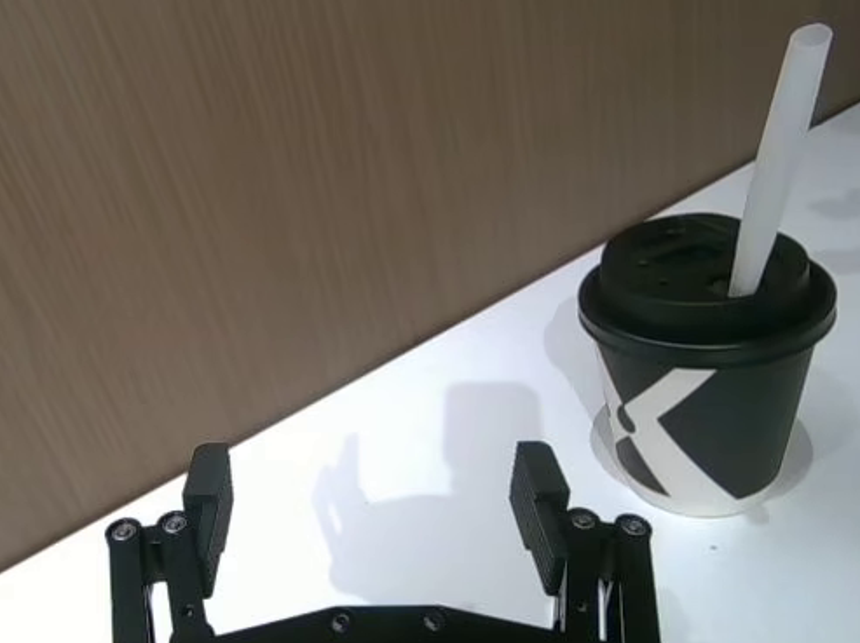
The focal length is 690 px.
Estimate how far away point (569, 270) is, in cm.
50.4
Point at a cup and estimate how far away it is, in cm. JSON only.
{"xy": [703, 368], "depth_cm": 24.0}
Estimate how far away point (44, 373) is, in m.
0.340
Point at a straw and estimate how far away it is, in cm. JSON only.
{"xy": [754, 246], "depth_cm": 22.4}
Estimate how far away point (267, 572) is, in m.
0.325
